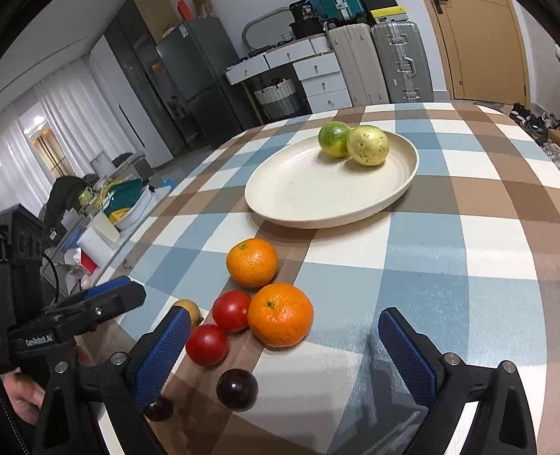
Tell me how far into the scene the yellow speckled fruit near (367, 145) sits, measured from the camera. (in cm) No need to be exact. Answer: About 22 centimetres.
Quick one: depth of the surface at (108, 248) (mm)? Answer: Roughly 656 millimetres from the viewpoint.
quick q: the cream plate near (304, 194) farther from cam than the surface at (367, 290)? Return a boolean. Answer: True
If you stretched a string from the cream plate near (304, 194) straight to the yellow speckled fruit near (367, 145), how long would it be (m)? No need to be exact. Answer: Looks like 0.09 metres.
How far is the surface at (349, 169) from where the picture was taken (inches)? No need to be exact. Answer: About 11 inches.
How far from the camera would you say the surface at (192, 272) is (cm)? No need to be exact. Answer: I'd say 24 centimetres.
